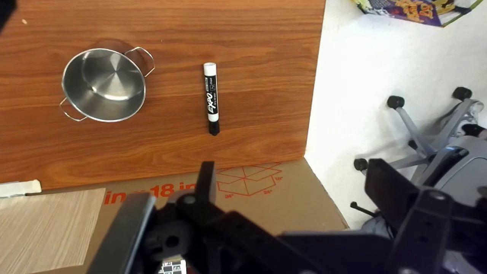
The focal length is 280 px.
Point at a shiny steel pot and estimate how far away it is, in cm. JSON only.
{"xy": [74, 82], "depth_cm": 36.1}
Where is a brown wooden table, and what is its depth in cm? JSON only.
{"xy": [262, 125], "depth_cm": 49.0}
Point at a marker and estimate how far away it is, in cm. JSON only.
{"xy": [211, 94], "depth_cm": 42.6}
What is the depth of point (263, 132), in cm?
49.7
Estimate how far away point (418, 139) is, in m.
1.183
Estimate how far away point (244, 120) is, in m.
0.478
